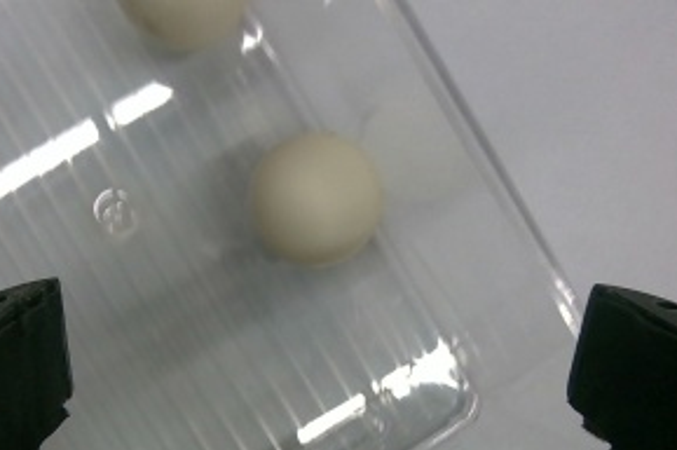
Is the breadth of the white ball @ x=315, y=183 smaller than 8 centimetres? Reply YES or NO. YES
